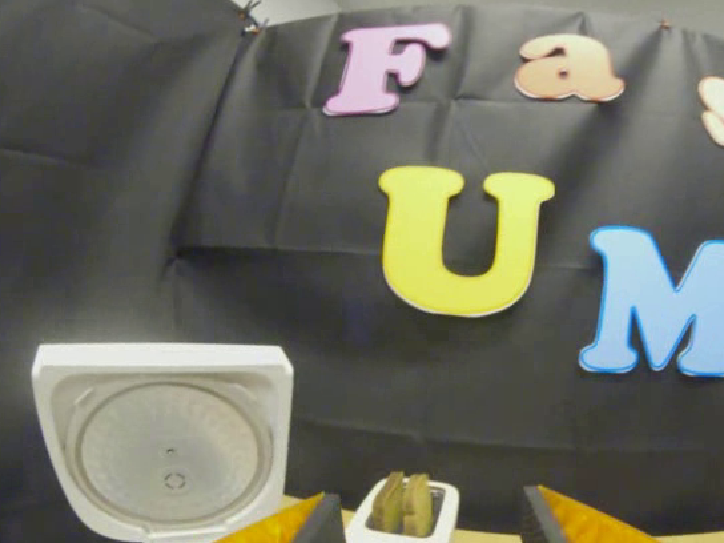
Is pixel 644,477 at a shallower depth than pixel 200,474? No.
Of pixel 304,193 and pixel 658,340, which lies nearer to the camera? Tell me briefly. Pixel 658,340, it seems.
Which one is deeper in the image, pixel 596,410 or pixel 386,517? Answer in a sentence. It would be pixel 596,410.
Give the depth of pixel 675,305 relative to the camera. Give it in centimeters. Tell me briefly. Maybe 65.7 centimeters.
